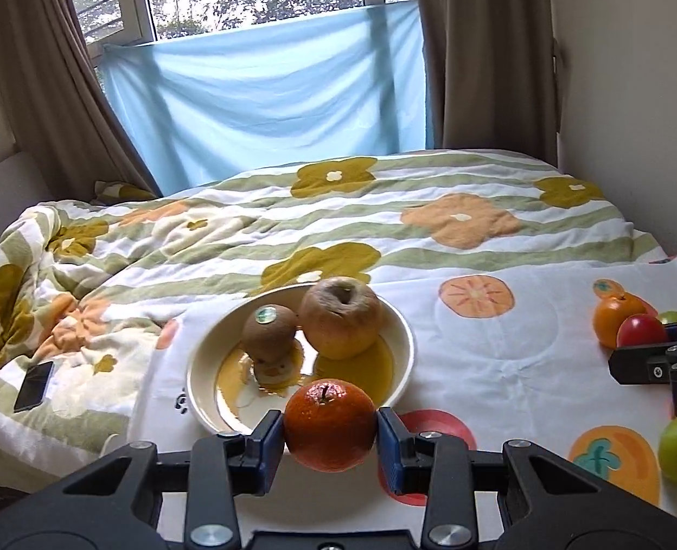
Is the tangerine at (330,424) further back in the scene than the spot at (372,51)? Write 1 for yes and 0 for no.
0
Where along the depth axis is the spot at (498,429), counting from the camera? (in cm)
around 28.5 centimeters
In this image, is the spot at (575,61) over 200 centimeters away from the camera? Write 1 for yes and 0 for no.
0
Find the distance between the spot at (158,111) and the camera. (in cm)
around 150.5 centimeters
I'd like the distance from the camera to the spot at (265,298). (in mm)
around 414 millimeters
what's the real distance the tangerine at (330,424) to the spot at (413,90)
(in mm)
around 1690 millimeters
